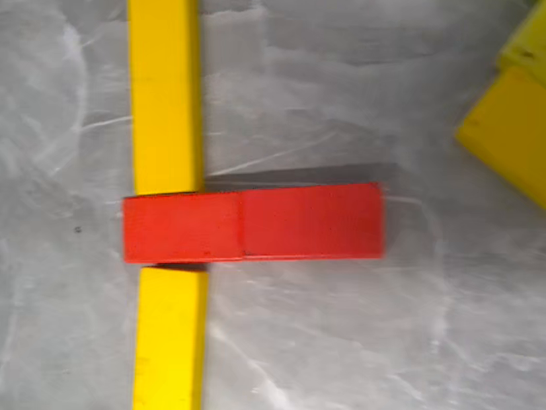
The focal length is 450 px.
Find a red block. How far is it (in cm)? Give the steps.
Position in the image: (312, 223)
Endpoints: (243, 224), (383, 220)
Apparent span = sqrt((383 - 243)**2 + (224 - 220)**2) = 140 px
Actual span ~ 5.8 cm
Depth = focal length * actual span / apparent span = 450 * 5.8 / 140 = 18.6 cm
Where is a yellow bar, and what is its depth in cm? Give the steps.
Position in the image: (167, 159)
Endpoints: (131, 87), (199, 85)
Apparent span = sqrt((199 - 131)**2 + (87 - 85)**2) = 68 px
Actual span ~ 3.2 cm
Depth = focal length * actual span / apparent span = 450 * 3.2 / 68 = 21.2 cm
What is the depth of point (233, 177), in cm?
21.2
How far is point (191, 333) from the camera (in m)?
0.205
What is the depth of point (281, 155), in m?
0.206
